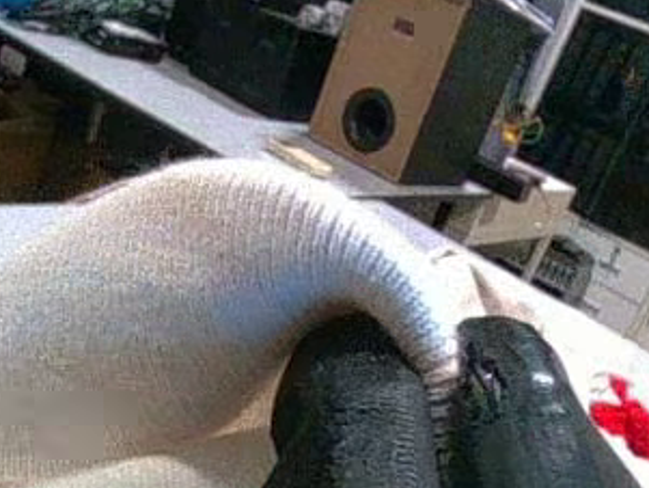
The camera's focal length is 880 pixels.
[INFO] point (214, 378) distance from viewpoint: 0.095 m.
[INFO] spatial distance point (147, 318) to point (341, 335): 0.022 m.
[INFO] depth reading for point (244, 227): 0.085 m.
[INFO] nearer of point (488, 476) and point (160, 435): Point (488, 476).
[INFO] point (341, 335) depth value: 0.082 m.
